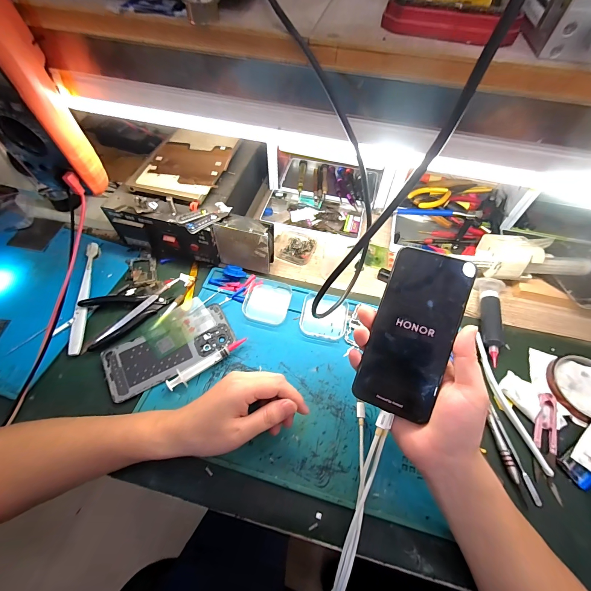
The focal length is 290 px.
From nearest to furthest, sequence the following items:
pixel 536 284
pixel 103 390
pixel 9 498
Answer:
pixel 9 498 < pixel 103 390 < pixel 536 284

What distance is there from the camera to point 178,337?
39.0cm

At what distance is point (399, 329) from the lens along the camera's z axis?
11.39 inches

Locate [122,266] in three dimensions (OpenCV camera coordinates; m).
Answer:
(-0.266, -0.045, 0.455)

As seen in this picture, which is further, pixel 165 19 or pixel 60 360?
pixel 60 360

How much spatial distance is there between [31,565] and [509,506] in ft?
3.809

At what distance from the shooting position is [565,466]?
1.057 feet

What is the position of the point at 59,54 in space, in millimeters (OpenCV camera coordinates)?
(-211, -216, 264)

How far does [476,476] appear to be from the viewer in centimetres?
24.7

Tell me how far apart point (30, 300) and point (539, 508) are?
66.2 cm

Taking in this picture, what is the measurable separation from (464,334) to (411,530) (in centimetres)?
20.1

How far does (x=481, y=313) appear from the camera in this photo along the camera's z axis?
1.385ft

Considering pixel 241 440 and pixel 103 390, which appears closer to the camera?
pixel 241 440

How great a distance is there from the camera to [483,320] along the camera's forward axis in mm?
409

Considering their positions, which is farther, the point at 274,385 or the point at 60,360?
the point at 60,360

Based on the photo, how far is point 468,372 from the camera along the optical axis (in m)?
0.257

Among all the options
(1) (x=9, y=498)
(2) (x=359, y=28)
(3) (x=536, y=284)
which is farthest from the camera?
(3) (x=536, y=284)

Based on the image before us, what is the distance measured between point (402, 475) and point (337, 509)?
77mm

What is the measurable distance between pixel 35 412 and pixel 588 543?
0.602 m

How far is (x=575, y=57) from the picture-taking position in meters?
0.190

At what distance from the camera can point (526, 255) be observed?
41.0 centimetres

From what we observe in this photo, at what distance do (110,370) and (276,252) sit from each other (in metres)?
0.283

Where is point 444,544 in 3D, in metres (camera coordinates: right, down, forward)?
(0.143, 0.238, 0.282)
